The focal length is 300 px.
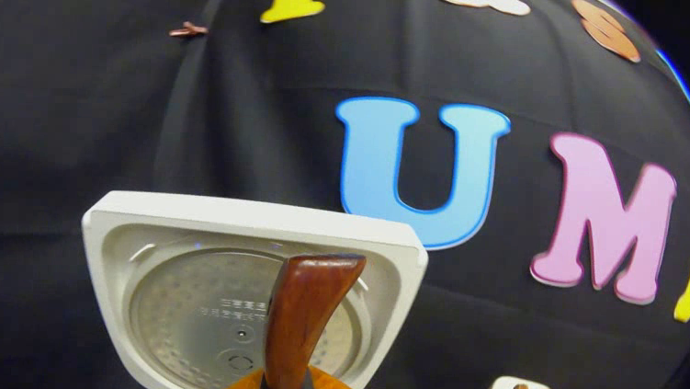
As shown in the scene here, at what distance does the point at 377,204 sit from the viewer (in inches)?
21.60

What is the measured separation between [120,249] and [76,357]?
91.8 centimetres

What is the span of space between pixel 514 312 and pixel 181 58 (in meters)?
0.94

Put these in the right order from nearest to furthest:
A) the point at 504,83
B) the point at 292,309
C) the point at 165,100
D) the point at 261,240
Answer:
the point at 292,309 < the point at 261,240 < the point at 504,83 < the point at 165,100

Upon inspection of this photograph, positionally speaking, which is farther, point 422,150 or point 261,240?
point 422,150

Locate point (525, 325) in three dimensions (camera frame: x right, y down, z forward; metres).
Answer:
(0.370, 0.257, 0.438)

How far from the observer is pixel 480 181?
0.50 metres

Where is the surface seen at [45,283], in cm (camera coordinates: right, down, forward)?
(-85.4, 26.0, 47.2)

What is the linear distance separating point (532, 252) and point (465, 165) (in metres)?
0.22

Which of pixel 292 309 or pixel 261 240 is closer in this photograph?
pixel 292 309

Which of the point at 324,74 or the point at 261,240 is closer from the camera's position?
the point at 261,240

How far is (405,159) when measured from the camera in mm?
545

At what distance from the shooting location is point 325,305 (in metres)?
0.10

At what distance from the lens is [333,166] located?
1.841 ft

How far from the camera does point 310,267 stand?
9.3 centimetres

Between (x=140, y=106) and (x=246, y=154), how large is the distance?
328mm

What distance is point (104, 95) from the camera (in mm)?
543

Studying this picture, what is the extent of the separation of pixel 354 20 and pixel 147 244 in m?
0.63

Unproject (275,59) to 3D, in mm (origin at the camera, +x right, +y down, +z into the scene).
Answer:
(-130, -333, 557)

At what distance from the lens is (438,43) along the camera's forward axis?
1.746 ft

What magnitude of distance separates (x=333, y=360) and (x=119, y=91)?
81.2 cm

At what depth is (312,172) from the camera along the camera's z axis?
563 millimetres

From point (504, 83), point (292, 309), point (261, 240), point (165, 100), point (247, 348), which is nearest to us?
point (292, 309)
